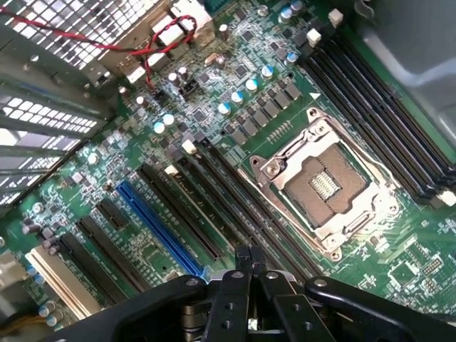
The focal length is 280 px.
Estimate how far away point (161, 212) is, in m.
0.21
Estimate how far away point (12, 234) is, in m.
0.22
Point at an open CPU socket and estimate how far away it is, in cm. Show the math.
Location: (324, 182)
Opposite edges: (288, 143), (369, 228)
Span in the image = √((369 - 288)² + (228 - 143)²) = 117 px
True span ≈ 8.9 cm
Depth = focal length × true span / span in the image = 280 × 8.9 / 117 = 21.3 cm
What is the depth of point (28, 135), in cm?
15.7
